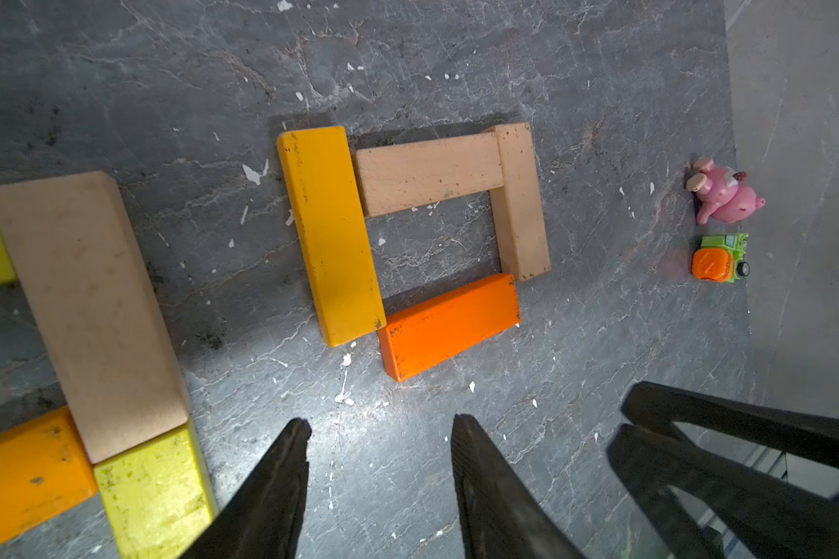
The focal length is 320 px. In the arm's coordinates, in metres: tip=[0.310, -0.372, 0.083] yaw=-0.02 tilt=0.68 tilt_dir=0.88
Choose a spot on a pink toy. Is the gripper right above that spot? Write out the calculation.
Pink toy: at (729, 199)
Spot straight below the gripper: (319, 378)
Gap right in the image ≈ 0.383 m
Gap up in the image ≈ 0.114 m
Image right, in the arm's axes = (cos(yaw), sin(yaw)) = (cos(-0.02), sin(-0.02)) = (1.000, -0.020)
Image up, in the arm's axes = (-sin(yaw), cos(yaw)) = (0.020, 1.000)
Move = gap right × image right + gap up × image up = 0.383 × (1.000, -0.020) + 0.114 × (0.020, 1.000) = (0.385, 0.106) m
Goal = tip + move = (0.310, -0.372) + (0.385, 0.106) = (0.695, -0.266) m
Length of the move = √(0.385² + 0.106²) = 0.399 m
Lined up (within 0.02 m)? 0.399 ≥ 0.02, so no
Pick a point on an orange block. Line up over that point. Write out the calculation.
Orange block: at (444, 326)
Spot straight below the gripper: (319, 378)
Gap right in the image ≈ 0.064 m
Gap up in the image ≈ 0.022 m
Image right, in the arm's axes = (cos(yaw), sin(yaw)) = (cos(-0.02), sin(-0.02)) = (1.000, -0.020)
Image up, in the arm's axes = (-sin(yaw), cos(yaw)) = (0.020, 1.000)
Move = gap right × image right + gap up × image up = 0.064 × (1.000, -0.020) + 0.022 × (0.020, 1.000) = (0.064, 0.021) m
Goal = tip + move = (0.310, -0.372) + (0.064, 0.021) = (0.374, -0.351) m
Length of the move = √(0.064² + 0.021²) = 0.067 m
Lined up already (within 0.02 m)? 0.067 ≥ 0.02, so no
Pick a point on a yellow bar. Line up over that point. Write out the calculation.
Yellow bar: at (155, 482)
Spot straight below the gripper: (319, 378)
Gap right in the image ≈ -0.063 m
Gap up in the image ≈ -0.023 m
Image right, in the arm's axes = (cos(yaw), sin(yaw)) = (cos(-0.02), sin(-0.02)) = (1.000, -0.020)
Image up, in the arm's axes = (-sin(yaw), cos(yaw)) = (0.020, 1.000)
Move = gap right × image right + gap up × image up = -0.063 × (1.000, -0.020) + (-0.023) × (0.020, 1.000) = (-0.063, -0.022) m
Goal = tip + move = (0.310, -0.372) + (-0.063, -0.022) = (0.247, -0.394) m
Length of the move = √((-0.063)² + (-0.022)²) = 0.067 m
Lined up already (within 0.02 m)? 0.067 ≥ 0.02, so no
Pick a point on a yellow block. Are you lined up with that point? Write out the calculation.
Yellow block: at (313, 151)
Spot straight below the gripper: (319, 378)
Gap right in the image ≈ -0.008 m
Gap up in the image ≈ 0.097 m
Image right, in the arm's axes = (cos(yaw), sin(yaw)) = (cos(-0.02), sin(-0.02)) = (1.000, -0.020)
Image up, in the arm's axes = (-sin(yaw), cos(yaw)) = (0.020, 1.000)
Move = gap right × image right + gap up × image up = -0.008 × (1.000, -0.020) + 0.097 × (0.020, 1.000) = (-0.006, 0.097) m
Goal = tip + move = (0.310, -0.372) + (-0.006, 0.097) = (0.304, -0.275) m
Length of the move = √((-0.006)² + 0.097²) = 0.097 m
Lined up (within 0.02 m)? 0.097 ≥ 0.02, so no
